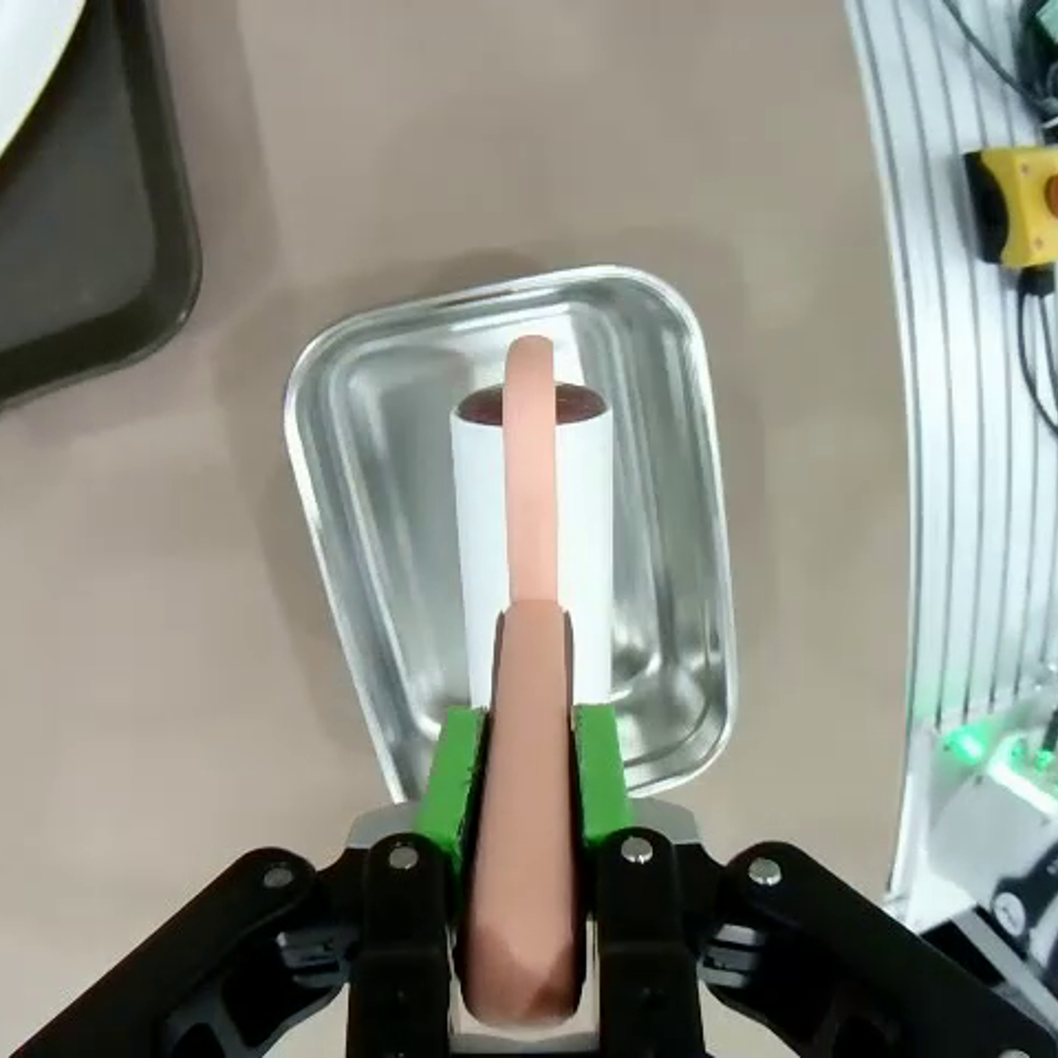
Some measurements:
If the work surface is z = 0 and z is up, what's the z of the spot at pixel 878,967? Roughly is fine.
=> 231 mm
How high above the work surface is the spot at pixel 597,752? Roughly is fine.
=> 172 mm
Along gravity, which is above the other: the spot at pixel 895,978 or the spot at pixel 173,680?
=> The spot at pixel 895,978
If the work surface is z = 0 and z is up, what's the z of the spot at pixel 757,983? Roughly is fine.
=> 217 mm
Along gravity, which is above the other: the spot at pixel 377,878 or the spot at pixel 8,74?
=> The spot at pixel 377,878
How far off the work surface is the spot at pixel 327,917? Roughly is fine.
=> 202 mm
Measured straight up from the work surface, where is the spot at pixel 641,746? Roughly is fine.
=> 32 mm
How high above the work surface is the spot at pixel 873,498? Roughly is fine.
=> 0 mm
